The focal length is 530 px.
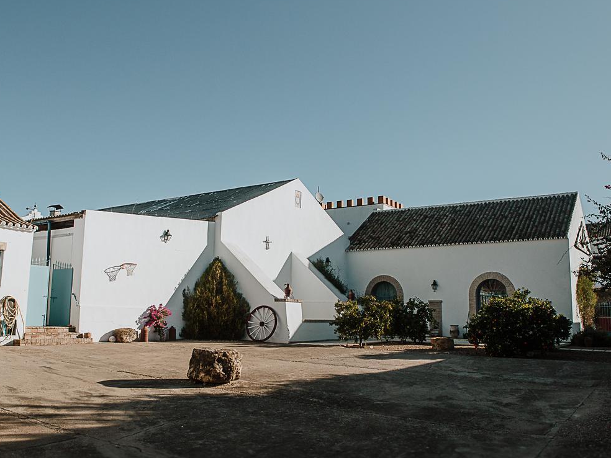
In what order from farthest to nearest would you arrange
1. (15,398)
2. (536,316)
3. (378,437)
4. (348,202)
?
(348,202) > (536,316) > (15,398) > (378,437)

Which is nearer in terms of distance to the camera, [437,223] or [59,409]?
[59,409]

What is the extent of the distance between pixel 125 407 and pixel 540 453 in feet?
14.0

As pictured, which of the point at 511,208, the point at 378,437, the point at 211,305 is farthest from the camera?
the point at 511,208

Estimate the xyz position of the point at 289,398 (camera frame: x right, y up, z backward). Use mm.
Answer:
(-214, -2165, -6798)

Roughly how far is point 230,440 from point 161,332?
1231 cm

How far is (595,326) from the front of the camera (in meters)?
20.8

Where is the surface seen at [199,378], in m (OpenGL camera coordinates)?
(-1.53, -2.15, -7.58)

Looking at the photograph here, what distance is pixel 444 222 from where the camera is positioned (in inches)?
877

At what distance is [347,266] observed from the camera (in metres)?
23.3

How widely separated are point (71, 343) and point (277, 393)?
9.10m

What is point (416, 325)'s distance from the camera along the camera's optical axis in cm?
1602

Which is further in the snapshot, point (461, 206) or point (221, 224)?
point (461, 206)

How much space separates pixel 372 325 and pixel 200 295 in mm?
5946

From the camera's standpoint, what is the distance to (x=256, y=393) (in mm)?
7050

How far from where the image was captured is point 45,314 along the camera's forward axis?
1474cm

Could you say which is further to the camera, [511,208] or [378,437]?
[511,208]

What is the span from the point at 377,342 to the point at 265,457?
12.9 m

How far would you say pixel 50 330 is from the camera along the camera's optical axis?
544 inches

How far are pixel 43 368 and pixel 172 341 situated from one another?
25.0ft

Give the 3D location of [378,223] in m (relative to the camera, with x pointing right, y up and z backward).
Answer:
(3.31, 0.24, -24.41)

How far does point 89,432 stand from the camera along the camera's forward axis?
193 inches

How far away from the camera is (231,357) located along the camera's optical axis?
25.5 ft
